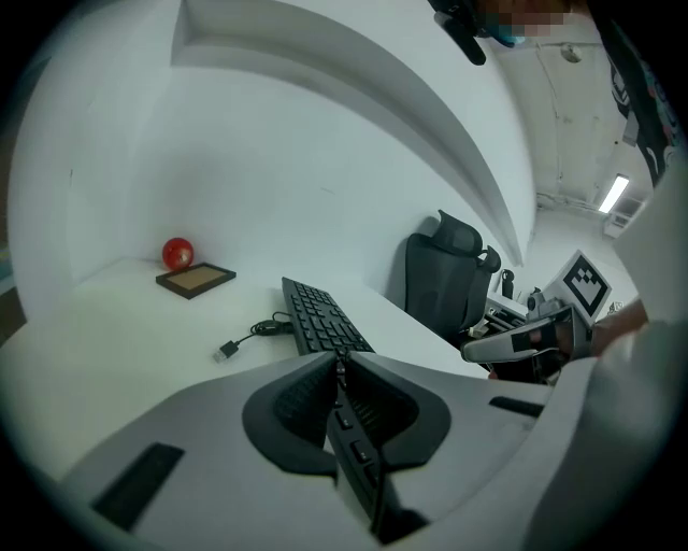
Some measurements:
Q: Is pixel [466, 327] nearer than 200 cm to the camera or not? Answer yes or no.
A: yes
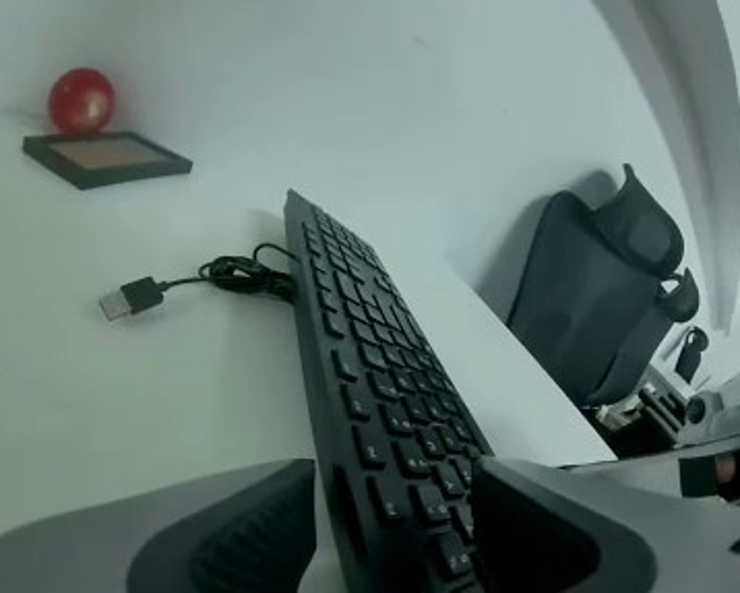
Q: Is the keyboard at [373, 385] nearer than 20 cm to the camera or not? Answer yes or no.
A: yes
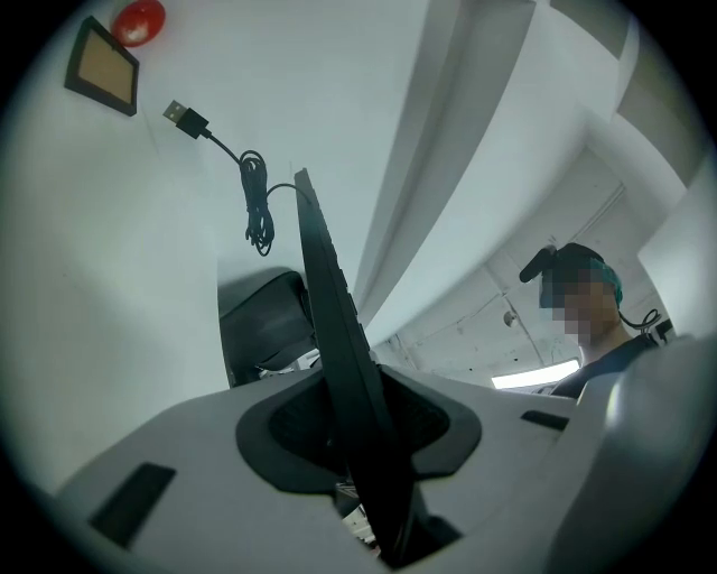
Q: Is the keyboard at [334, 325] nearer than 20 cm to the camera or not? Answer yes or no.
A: yes
